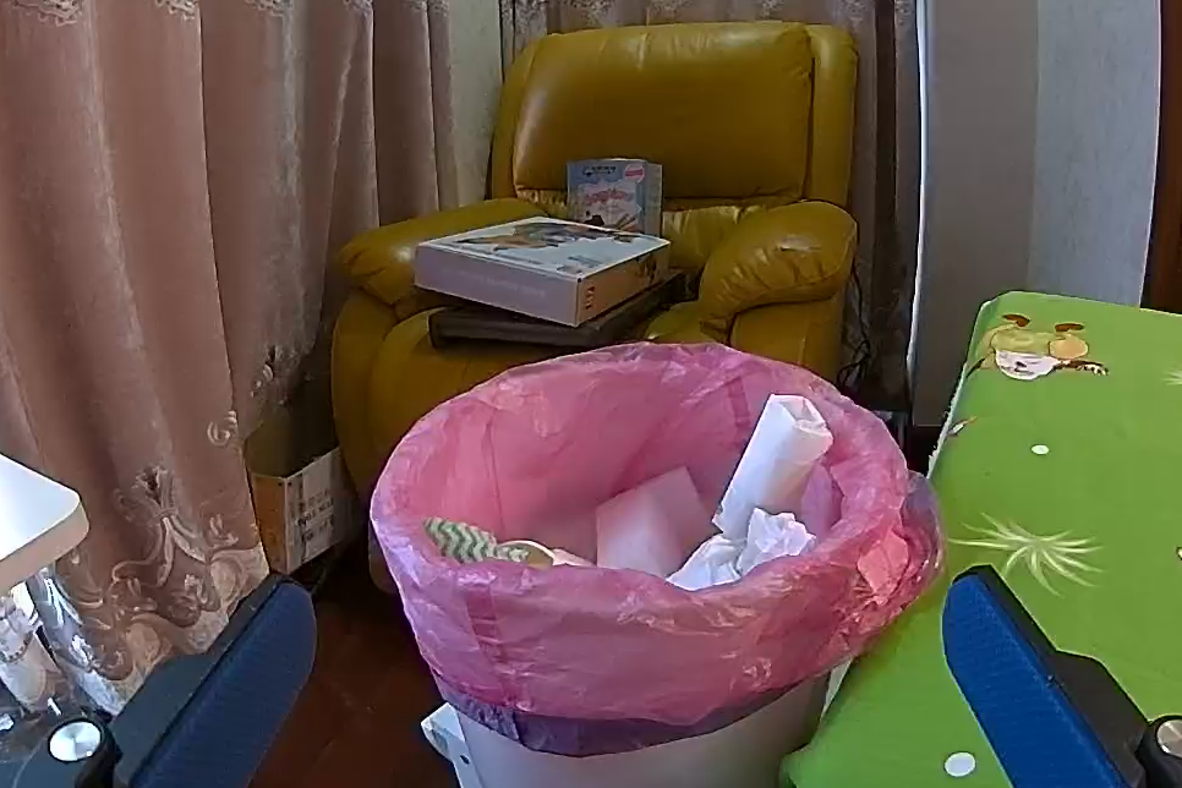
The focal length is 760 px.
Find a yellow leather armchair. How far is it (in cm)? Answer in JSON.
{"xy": [744, 113], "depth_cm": 153.2}
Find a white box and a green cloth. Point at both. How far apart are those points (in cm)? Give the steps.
White box: pixel (567, 273), depth ≈ 109.0 cm
Green cloth: pixel (1077, 477), depth ≈ 36.5 cm
Offset across the image ≈ 39.5 cm
Depth offset = 109.0 - 36.5 = 72.5 cm
Total distance = √(offset across the image² + depth offset²) = √(39.5² + 72.5²) = 82.6 cm
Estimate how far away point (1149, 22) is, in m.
0.731
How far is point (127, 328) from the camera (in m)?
0.869
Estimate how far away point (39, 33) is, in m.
0.655
